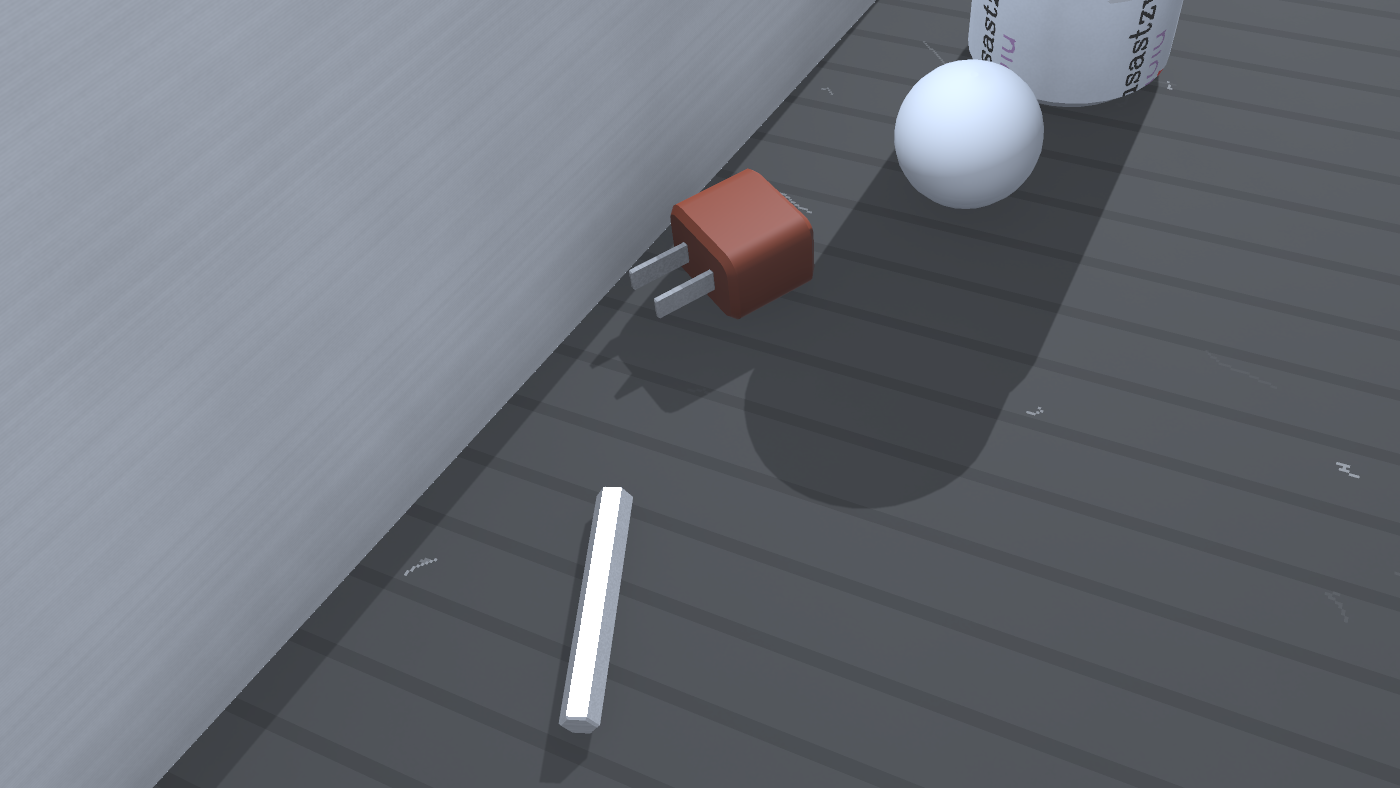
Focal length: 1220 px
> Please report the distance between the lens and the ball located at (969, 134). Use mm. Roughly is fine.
Looks like 314 millimetres.
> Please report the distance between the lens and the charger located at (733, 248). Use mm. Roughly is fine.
Looks like 309 millimetres.
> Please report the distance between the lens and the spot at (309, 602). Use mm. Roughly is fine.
Looks like 277 millimetres.
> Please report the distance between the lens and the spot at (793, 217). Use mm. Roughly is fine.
Looks like 314 millimetres.
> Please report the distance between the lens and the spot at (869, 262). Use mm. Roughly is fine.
Looks like 334 millimetres.
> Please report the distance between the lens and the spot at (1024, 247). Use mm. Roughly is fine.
Looks like 332 millimetres.
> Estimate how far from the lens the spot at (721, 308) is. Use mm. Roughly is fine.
Around 324 millimetres.
